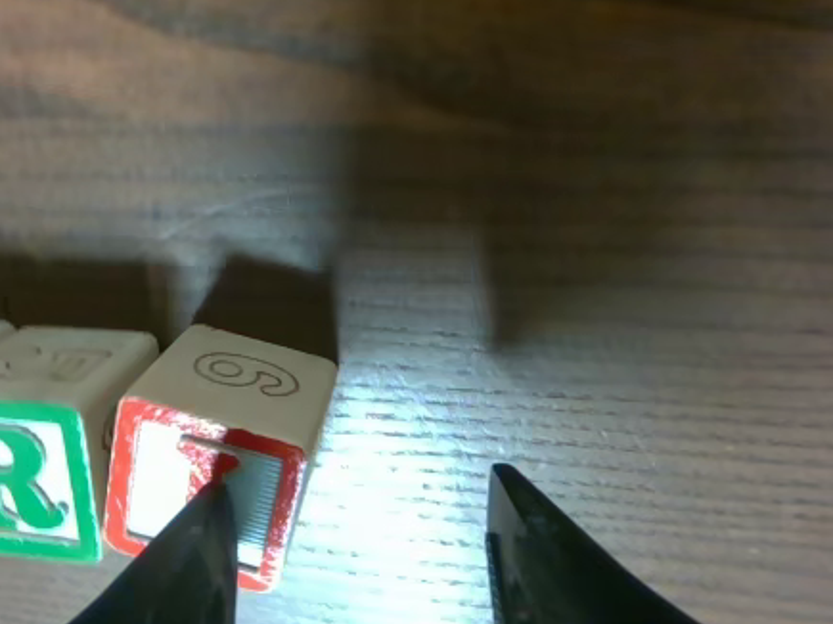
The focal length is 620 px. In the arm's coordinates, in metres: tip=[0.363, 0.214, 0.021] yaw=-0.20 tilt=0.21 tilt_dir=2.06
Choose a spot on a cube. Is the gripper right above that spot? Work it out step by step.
Cube: at (14, 416)
Going straight down, the gripper lands at: (362, 439)
Error right in the picture: about -0.051 m
Error up in the picture: about 0.016 m
Picture right, in the arm's axes = (cos(yaw), sin(yaw)) = (cos(-0.20), sin(-0.20)) = (0.980, -0.199)
Picture up, in the arm's axes = (-sin(yaw), cos(yaw)) = (0.199, 0.980)
Move = error right * picture right + error up * picture up = -0.051 * (0.980, -0.199) + 0.016 * (0.199, 0.980) = (-0.047, 0.026) m
Goal = tip + move = (0.363, 0.214) + (-0.047, 0.026) = (0.316, 0.240) m
Length of the move = sqrt((-0.047)^2 + 0.026^2) = 0.054 m
Lined up (within 0.02 m)? 0.054 >= 0.02, so no
